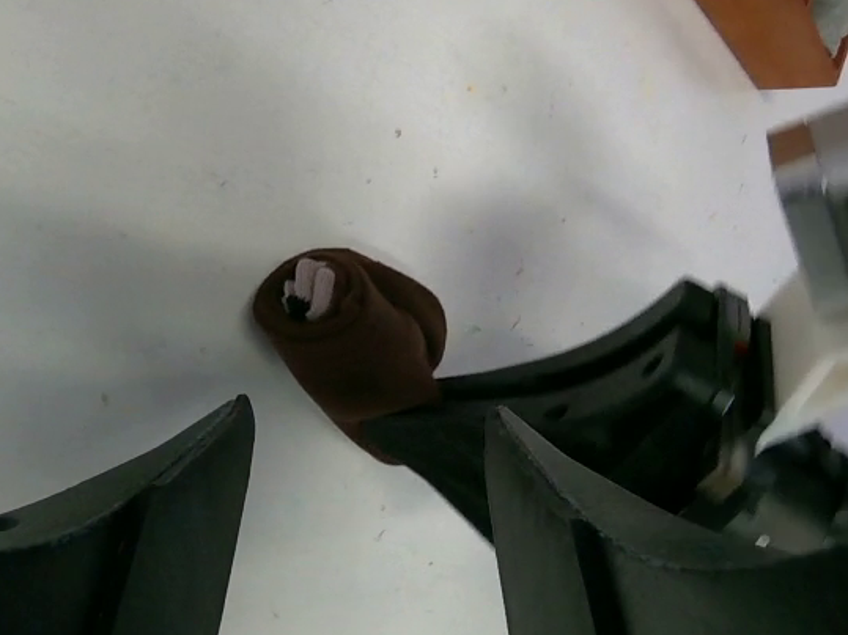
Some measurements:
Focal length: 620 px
the brown fabric near (365, 360)_width	6.9cm
the brown fabric near (365, 360) range from camera	20.3cm
